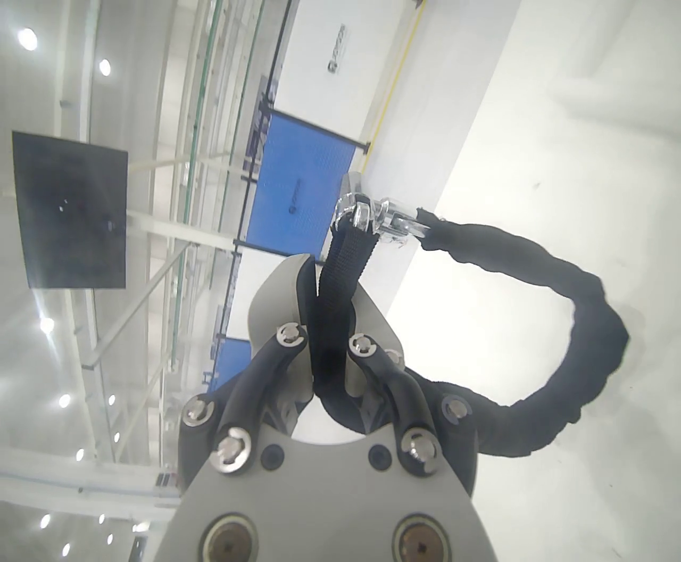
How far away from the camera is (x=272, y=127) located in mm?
2490

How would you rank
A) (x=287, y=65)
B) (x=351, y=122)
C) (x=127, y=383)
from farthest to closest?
(x=127, y=383), (x=351, y=122), (x=287, y=65)

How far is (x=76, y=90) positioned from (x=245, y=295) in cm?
337.1

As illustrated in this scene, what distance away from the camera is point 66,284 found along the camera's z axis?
2870mm

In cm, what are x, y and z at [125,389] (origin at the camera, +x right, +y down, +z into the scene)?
(-471.0, 247.7, 559.7)

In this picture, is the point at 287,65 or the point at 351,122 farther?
the point at 351,122

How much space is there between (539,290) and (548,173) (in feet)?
0.458

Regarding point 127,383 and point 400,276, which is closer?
point 400,276

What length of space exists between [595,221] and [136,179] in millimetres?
5685

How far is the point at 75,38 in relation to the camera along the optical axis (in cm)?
258.5

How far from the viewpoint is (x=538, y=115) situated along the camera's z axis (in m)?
0.307

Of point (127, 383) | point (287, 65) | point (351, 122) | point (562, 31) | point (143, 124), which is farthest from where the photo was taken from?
point (127, 383)

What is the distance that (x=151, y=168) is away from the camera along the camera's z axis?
4.522 m

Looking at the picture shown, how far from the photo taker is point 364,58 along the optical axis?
7.721 ft

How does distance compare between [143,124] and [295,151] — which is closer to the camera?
[295,151]

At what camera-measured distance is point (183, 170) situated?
17.042 feet

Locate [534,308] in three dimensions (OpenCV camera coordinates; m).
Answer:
(0.225, 0.030, 0.271)

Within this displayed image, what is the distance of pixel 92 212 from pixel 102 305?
9.846 feet

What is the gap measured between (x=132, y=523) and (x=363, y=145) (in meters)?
8.006

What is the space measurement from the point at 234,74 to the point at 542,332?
6.706 metres

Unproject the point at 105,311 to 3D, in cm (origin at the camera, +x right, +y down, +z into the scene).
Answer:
(-436.1, 57.2, 472.8)

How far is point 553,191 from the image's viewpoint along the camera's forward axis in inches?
10.81

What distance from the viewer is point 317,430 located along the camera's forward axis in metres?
2.338
